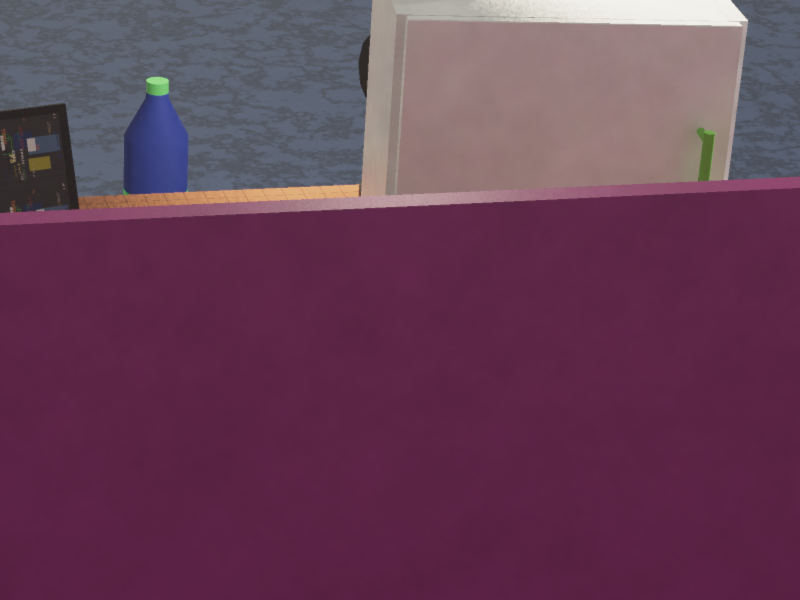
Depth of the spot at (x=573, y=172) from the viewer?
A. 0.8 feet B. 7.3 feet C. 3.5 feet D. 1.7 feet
B
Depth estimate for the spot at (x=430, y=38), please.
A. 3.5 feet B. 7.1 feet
B
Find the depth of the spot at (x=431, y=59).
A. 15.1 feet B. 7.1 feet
B
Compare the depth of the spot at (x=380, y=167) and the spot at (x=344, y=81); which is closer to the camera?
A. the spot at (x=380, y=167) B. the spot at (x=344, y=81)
A
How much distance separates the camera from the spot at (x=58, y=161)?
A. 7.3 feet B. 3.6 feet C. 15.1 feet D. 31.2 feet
A
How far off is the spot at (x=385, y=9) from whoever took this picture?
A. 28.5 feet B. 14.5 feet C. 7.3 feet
C
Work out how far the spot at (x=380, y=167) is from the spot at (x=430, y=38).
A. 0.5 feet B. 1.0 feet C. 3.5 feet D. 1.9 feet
A
